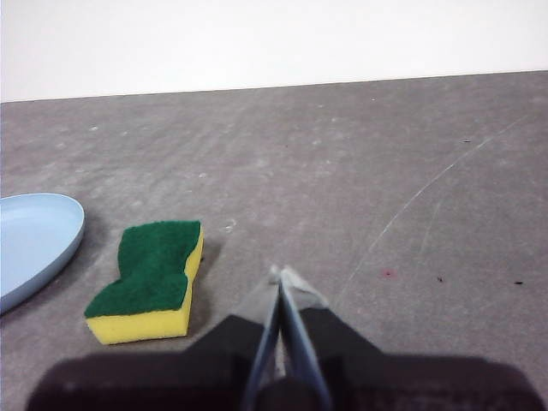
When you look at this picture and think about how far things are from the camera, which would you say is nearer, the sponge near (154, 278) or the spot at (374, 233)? sponge near (154, 278)
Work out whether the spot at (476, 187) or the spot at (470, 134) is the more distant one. spot at (470, 134)
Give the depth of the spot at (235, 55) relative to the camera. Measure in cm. 77.7
